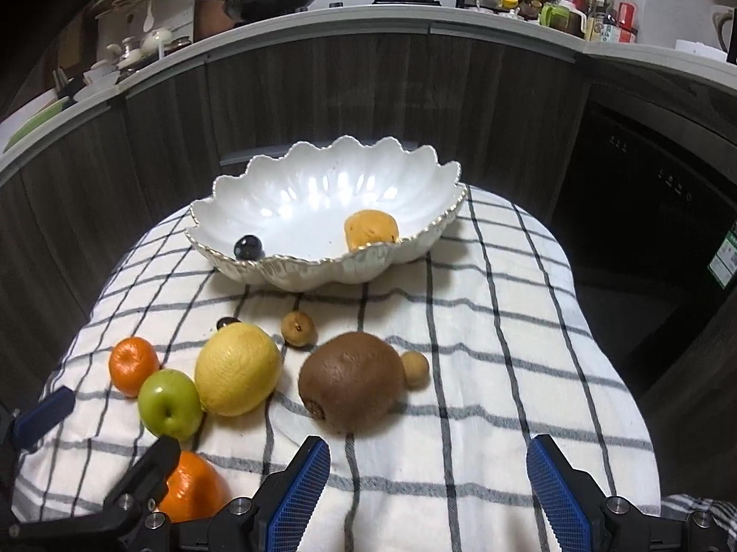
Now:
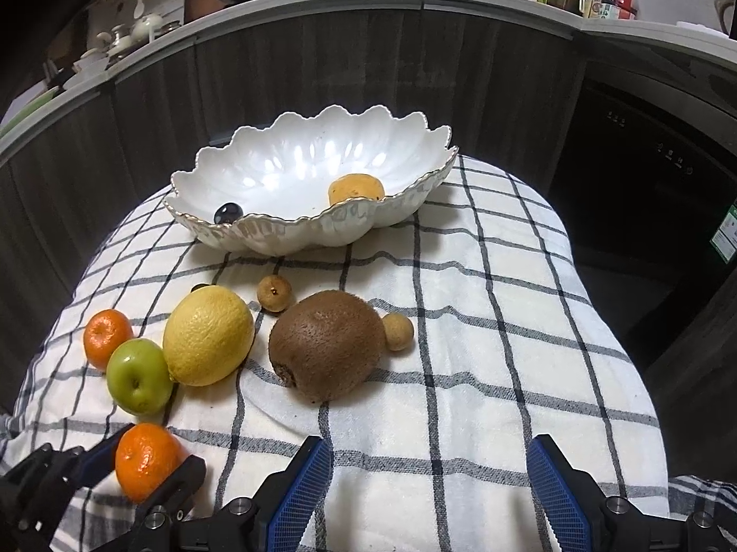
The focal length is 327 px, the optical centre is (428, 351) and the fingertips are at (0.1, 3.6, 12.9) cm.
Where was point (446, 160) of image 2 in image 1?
[457, 199]
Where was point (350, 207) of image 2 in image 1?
[370, 251]
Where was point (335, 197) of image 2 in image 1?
[353, 235]
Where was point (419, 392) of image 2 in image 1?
[434, 423]
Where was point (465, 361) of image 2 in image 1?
[476, 395]
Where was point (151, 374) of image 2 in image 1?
[184, 404]
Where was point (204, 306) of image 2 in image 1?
[237, 344]
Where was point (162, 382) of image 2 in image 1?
[194, 412]
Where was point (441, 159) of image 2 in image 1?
[451, 196]
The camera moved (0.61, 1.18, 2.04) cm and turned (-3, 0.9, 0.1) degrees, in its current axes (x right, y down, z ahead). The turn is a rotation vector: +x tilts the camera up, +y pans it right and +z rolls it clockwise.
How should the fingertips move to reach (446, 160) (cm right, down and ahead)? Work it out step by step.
Match in image 1: (457, 199)
Lens distortion: too large to triangulate
Estimated depth ≈ 23.9 cm
Right of the camera ≈ 1.5 cm
Down from the camera ≈ -16.0 cm
Offset = (right, down, depth) - fingertips = (1.5, -16.0, 23.9) - (0.1, 3.6, 12.9) = (1.4, -19.6, 11.0) cm
Is that point where the fingertips would close? no
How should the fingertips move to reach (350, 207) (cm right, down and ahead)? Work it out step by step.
Match in image 1: (370, 251)
Lens distortion: too large to triangulate
Estimated depth ≈ 18.5 cm
Right of the camera ≈ -4.8 cm
Down from the camera ≈ -8.9 cm
Offset = (right, down, depth) - fingertips = (-4.8, -8.9, 18.5) - (0.1, 3.6, 12.9) = (-4.9, -12.5, 5.6) cm
Is that point where the fingertips would close? no
